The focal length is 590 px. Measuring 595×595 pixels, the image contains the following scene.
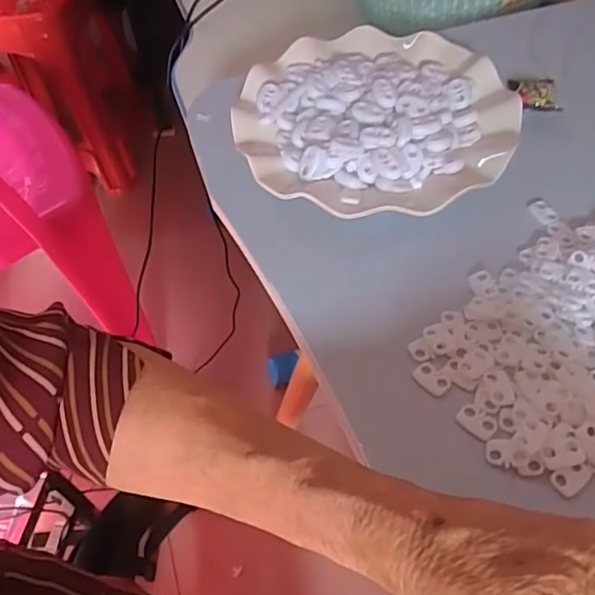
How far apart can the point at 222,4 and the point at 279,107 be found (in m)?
0.350

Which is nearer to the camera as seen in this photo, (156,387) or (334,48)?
(156,387)

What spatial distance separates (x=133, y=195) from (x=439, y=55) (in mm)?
1318

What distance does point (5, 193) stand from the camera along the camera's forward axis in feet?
2.358

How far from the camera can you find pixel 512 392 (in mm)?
283

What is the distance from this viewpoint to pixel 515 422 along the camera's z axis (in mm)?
272

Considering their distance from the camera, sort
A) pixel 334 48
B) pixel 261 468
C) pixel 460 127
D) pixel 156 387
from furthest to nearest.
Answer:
pixel 334 48 → pixel 460 127 → pixel 156 387 → pixel 261 468

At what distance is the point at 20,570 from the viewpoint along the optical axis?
1.121 feet

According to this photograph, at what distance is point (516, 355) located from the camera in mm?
292

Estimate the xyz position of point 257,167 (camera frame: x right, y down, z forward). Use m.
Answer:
(-0.024, -0.078, 0.356)

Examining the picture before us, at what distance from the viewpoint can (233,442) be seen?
246mm

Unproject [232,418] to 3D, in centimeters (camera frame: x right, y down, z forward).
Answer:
(-2.8, 5.2, 25.5)

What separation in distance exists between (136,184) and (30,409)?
1.444m

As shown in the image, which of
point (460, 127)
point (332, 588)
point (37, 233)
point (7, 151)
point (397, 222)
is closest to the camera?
point (397, 222)

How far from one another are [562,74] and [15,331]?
40.2cm

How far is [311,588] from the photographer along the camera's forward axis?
3.027ft

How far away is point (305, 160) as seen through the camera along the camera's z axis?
0.357 meters

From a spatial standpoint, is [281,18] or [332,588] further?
[332,588]

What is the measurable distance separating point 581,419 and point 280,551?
754 mm

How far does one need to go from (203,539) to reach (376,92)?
79.6 cm

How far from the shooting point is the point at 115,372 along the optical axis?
276mm

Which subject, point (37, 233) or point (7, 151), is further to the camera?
point (7, 151)

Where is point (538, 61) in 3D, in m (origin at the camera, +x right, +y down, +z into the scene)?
(0.180, -0.177, 0.441)
